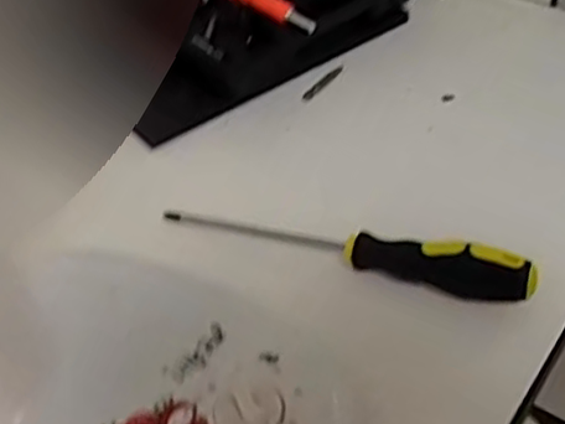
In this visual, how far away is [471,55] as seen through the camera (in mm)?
681

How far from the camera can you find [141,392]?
13.97 inches

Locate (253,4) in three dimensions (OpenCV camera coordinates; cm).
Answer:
(-2.1, -15.3, 59.2)

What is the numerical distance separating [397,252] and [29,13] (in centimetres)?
31.5

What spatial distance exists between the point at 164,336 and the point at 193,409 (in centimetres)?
4.5

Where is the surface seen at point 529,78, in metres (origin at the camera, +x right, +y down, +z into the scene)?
(0.219, -0.118, 0.689)

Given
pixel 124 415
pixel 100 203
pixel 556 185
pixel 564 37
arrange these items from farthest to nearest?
1. pixel 556 185
2. pixel 564 37
3. pixel 100 203
4. pixel 124 415

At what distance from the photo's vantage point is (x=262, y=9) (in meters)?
0.590

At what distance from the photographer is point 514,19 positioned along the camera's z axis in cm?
67.0

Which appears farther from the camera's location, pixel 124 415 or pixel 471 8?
pixel 471 8

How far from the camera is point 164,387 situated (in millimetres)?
357

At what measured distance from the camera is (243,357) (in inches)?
14.38

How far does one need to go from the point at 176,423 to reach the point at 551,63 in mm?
484

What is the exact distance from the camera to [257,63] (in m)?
0.585

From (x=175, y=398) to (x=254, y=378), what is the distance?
36 millimetres

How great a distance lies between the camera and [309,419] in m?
0.341

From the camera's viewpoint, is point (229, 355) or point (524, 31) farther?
point (524, 31)

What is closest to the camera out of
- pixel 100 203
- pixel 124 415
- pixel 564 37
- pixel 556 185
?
pixel 124 415

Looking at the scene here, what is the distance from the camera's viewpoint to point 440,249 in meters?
0.433

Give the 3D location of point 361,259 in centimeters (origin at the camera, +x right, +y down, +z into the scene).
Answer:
(4.5, 2.8, 45.2)

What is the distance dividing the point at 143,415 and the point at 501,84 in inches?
19.02

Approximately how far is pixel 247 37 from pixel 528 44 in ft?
0.812
